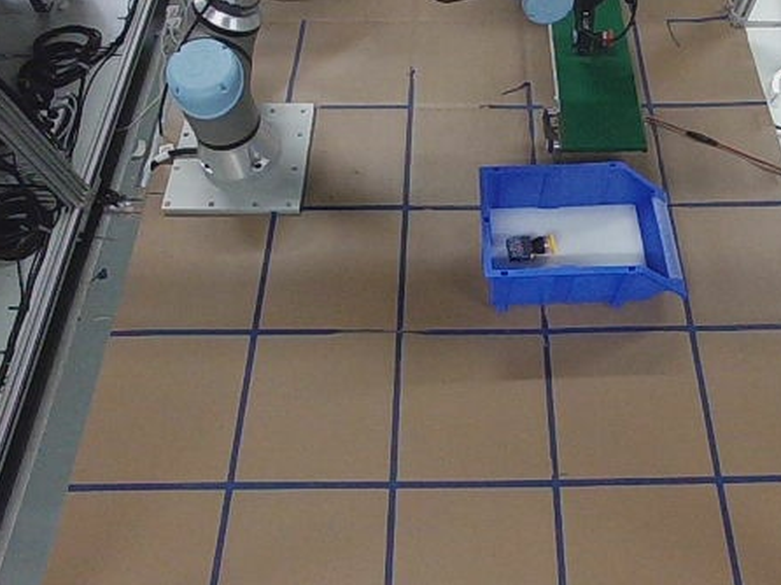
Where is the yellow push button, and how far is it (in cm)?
(519, 247), 107.3 cm
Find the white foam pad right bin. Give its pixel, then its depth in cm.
(587, 237), 111.2 cm
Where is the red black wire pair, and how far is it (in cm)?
(687, 132), 125.7 cm
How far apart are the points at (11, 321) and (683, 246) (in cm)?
176.7
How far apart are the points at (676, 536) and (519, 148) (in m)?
0.71
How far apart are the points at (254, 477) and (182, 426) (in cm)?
14.1
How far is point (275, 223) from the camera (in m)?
1.17
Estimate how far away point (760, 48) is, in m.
1.47
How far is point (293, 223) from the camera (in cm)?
116.7
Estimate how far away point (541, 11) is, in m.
0.94
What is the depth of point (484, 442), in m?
0.97
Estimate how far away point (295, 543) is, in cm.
90.8
